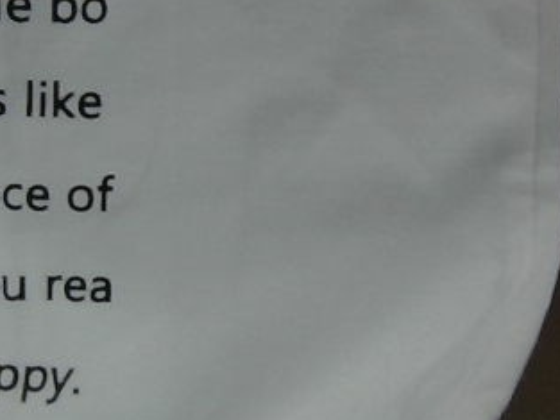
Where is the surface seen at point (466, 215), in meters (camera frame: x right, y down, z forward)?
(0.043, 0.001, 0.192)

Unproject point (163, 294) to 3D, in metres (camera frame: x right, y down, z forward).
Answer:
(-0.028, 0.020, 0.198)

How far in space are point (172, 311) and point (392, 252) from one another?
0.178 ft

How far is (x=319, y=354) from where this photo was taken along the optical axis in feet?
0.631

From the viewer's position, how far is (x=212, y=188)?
196mm

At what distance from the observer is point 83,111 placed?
0.196 meters

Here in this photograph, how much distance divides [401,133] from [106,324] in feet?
0.276

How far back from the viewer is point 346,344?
0.192m

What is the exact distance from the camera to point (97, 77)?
0.195 metres

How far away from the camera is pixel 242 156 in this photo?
195mm

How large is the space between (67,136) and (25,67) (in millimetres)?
19

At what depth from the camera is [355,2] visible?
192 millimetres

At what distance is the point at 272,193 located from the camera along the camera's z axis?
0.640 feet

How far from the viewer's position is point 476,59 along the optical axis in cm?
19.1

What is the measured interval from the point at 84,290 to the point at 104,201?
0.022m

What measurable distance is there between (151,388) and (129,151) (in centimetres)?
5.8

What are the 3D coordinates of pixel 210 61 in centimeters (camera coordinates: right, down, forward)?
(-1.6, -3.5, 19.4)

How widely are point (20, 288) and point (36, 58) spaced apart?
0.183 feet
